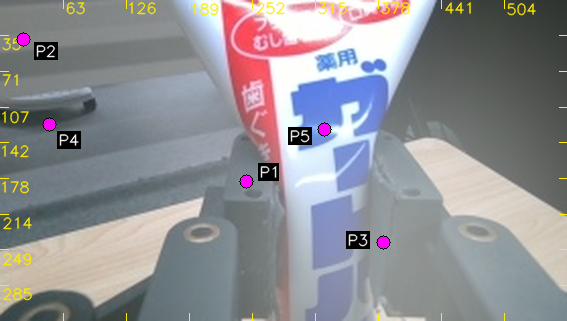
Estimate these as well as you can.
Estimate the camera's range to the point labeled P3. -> 3.3 in
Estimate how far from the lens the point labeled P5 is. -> 3.3 in
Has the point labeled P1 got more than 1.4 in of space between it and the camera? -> Yes
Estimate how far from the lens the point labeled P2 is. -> 45.0 in
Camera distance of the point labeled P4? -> 68.3 in
